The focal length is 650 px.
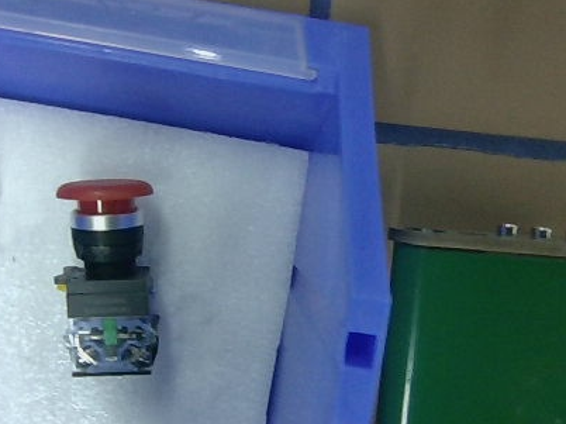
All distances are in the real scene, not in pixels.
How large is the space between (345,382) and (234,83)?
125 mm

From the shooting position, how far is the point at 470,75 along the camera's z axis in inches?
12.87

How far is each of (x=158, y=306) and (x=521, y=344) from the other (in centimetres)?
15.2

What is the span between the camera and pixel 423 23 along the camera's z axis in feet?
1.058

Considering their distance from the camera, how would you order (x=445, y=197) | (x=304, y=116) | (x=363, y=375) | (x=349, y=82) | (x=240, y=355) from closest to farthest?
(x=363, y=375), (x=349, y=82), (x=304, y=116), (x=240, y=355), (x=445, y=197)

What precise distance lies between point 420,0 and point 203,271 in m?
0.165

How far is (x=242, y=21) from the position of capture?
26.1 cm

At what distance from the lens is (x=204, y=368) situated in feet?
0.952

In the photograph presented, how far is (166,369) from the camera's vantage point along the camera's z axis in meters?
0.289

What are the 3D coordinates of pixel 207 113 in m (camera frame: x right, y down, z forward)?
(-0.032, -0.042, 0.278)

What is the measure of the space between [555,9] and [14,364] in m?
0.303

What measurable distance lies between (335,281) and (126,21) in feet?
0.421

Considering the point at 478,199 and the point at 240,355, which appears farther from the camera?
the point at 478,199

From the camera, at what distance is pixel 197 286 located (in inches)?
11.32

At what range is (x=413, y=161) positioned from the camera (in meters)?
0.326

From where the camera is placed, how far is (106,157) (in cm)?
28.1

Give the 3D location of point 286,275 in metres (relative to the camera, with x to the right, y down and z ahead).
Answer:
(0.001, 0.028, 0.291)

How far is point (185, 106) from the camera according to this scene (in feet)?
0.901

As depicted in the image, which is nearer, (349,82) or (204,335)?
(349,82)

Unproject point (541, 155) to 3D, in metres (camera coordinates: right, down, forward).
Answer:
(0.126, -0.027, 0.333)

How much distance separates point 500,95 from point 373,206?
15.3cm

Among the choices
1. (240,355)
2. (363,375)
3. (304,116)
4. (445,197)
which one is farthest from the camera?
(445,197)
